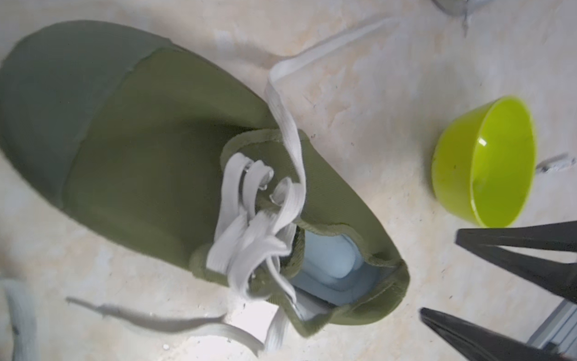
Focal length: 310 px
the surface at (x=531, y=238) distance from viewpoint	0.19 metres.
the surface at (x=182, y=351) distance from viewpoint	0.19 metres.
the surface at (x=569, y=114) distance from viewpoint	0.50 metres.
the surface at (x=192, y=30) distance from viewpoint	0.18 metres.
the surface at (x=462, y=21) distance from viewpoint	0.34 metres.
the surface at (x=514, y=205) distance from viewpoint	0.32 metres.
